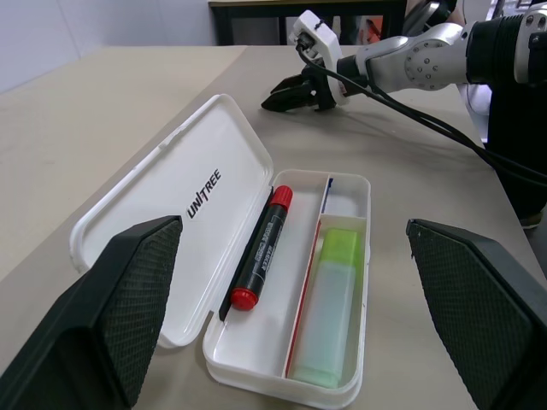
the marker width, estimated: 15 millimeters
